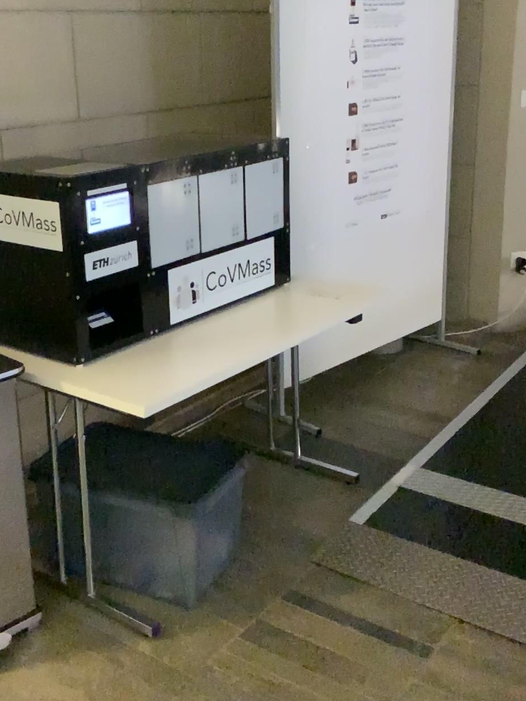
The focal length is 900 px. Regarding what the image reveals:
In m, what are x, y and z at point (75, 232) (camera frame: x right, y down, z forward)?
(-0.50, -0.31, 2.36)

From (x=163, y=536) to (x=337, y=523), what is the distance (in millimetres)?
674

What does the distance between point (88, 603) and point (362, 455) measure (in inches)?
49.3

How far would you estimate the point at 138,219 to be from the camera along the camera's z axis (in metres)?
2.52

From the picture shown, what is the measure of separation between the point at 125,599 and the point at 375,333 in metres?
2.07

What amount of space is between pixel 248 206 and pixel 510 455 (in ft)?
4.35

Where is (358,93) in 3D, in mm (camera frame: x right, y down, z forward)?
(397, -1071, 3698)

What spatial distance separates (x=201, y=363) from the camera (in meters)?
2.42

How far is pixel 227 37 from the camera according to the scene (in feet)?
13.3

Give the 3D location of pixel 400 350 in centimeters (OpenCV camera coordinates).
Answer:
(67, 0, 448)

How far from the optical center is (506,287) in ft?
15.6

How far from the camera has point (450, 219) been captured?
4.58 metres

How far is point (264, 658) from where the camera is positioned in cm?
238

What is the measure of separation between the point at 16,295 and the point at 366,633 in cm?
132

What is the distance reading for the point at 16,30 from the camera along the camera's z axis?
304 cm

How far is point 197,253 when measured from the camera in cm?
276

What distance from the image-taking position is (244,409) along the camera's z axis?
12.5 feet
